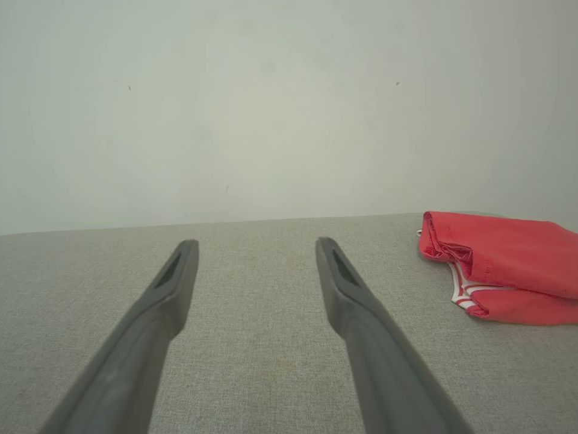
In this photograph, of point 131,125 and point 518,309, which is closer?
point 518,309

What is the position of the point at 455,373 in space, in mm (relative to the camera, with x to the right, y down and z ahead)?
(128, 120, 233)

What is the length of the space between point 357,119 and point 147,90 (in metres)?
0.448

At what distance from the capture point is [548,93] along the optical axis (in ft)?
1.884

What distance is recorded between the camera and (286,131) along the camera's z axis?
0.633 meters

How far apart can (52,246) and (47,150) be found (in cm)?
40.7

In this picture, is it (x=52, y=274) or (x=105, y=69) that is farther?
(x=105, y=69)

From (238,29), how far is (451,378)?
61.8 centimetres

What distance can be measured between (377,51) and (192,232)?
0.471 metres

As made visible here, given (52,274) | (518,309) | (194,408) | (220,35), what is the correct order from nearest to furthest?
(194,408) < (518,309) < (52,274) < (220,35)

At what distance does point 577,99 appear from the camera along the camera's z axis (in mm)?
574

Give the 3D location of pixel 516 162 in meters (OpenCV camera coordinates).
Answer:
(0.476, -0.114, 0.642)

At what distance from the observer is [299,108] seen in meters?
0.612

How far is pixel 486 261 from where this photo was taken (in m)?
0.281

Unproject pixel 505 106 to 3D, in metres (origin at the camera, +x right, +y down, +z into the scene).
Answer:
(0.420, -0.215, 0.590)

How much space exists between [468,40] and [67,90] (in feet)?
2.688

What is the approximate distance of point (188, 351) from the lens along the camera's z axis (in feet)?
0.823

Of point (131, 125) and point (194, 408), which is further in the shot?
point (131, 125)

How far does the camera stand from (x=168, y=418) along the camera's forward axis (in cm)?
20.7

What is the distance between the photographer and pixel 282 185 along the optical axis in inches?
27.26

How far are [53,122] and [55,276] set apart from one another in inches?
19.43

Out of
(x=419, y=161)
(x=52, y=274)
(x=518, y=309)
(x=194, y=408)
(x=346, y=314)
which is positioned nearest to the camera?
(x=346, y=314)

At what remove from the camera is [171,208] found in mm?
730
